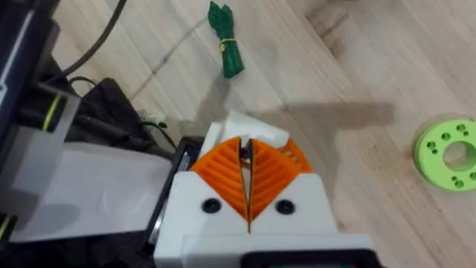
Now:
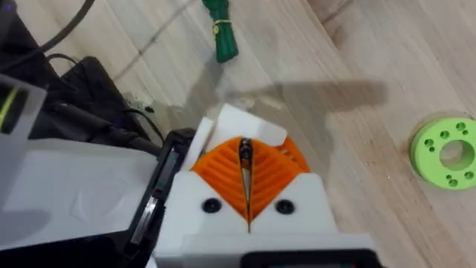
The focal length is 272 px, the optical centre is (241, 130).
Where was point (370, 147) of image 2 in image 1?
[374, 152]
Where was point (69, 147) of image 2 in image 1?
[95, 148]
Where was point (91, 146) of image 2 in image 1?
[113, 149]
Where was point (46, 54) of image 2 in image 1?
[68, 78]
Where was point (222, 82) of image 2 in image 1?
[229, 96]
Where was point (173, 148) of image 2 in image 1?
[186, 152]
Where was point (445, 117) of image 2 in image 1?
[445, 119]
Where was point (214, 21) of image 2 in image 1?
[221, 40]
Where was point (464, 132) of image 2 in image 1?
[465, 134]
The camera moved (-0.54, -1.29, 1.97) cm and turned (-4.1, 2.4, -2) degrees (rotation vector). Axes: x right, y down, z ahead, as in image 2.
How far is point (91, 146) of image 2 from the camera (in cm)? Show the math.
In image 1: (113, 149)
Lens distortion: small
Without the rotation = (113, 149) rotated by (4.1, -2.4, 2) degrees = (99, 125)
Shift in y = 125 - 146 = -21 px
Pixels from centre = 125 - 130 = -5 px
Depth = (focal length * move down - pixels from centre * move ahead) / shift = (272 * (-1.29) - (-5) * 1.97) / (-21) = (-350.88 - (-9.85)) / (-21) = -341.03 / (-21) = 16.2 cm
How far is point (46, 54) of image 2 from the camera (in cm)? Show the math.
In image 1: (68, 78)
Lens distortion: small
Without the rotation = (68, 78) rotated by (4.1, -2.4, 2) degrees = (51, 49)
Shift in x = 51 - 46 = 5 px, too small to triangulate
Estimated depth ≈ 41.2 cm
